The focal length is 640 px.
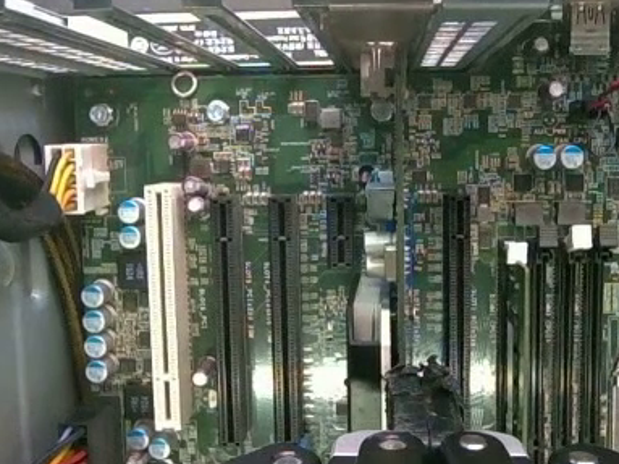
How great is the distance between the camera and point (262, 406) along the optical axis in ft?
0.789

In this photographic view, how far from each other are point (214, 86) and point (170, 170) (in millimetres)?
34

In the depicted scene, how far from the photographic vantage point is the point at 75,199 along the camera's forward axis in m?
0.213

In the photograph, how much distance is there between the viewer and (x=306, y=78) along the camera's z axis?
8.77 inches

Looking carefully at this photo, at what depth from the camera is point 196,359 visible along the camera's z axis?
24.0 cm

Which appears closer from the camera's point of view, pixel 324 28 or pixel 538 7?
pixel 538 7

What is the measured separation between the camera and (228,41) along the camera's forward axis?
0.165 m

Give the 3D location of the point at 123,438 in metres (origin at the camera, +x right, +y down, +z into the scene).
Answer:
(-0.066, 0.074, 0.243)

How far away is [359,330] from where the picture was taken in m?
0.161

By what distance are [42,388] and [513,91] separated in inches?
7.56

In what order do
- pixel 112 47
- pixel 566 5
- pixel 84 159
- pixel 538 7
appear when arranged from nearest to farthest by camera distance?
pixel 538 7 → pixel 112 47 → pixel 566 5 → pixel 84 159

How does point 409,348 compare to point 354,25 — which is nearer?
point 354,25

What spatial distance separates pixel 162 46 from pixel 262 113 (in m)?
0.062

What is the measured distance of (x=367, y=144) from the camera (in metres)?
0.224

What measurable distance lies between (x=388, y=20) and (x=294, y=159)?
0.351 ft

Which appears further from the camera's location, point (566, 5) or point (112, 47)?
point (566, 5)

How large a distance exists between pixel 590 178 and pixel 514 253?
43 mm

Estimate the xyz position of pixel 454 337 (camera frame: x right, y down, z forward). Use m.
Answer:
(0.052, 0.038, 0.226)

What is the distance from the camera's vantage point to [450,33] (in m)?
0.136

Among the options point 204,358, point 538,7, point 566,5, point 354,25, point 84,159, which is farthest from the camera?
point 204,358

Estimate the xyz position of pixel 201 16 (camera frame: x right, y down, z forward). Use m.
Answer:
(-0.021, -0.043, 0.126)

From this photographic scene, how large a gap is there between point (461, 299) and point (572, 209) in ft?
0.166

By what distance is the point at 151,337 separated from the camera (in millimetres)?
242
